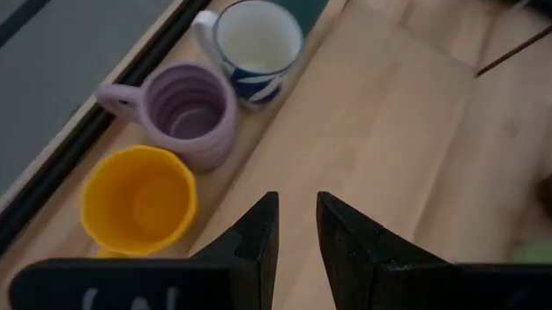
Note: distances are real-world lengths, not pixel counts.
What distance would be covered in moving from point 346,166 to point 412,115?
0.351 feet

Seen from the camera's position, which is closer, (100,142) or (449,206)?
(100,142)

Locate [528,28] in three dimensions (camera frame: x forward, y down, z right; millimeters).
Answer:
(464, -207, 413)

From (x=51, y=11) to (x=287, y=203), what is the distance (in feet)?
4.036

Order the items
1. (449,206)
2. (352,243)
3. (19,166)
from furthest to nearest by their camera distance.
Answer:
(19,166) > (449,206) > (352,243)

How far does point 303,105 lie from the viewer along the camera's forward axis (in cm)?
32.3

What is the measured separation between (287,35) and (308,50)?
9.2 cm

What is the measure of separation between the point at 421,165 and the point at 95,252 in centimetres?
36.3

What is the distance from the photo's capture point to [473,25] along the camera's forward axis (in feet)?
1.464

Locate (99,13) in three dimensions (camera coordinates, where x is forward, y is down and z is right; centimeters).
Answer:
(102.8, -51.3, -64.1)

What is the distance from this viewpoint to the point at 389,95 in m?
0.340

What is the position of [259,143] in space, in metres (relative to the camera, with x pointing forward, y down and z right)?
(0.304, -0.012, -0.017)

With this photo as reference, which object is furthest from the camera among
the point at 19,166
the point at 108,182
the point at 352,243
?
the point at 19,166

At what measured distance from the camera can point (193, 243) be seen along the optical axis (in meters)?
0.286

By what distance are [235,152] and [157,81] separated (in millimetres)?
117

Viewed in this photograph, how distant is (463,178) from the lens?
14.92 inches

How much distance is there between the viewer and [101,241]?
0.688 ft

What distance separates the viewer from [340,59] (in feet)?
1.124

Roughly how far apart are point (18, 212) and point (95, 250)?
0.082 meters

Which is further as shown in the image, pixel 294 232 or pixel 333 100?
pixel 333 100

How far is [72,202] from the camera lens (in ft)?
0.967

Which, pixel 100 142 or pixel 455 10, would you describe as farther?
pixel 455 10

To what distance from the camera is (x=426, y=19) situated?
0.433m
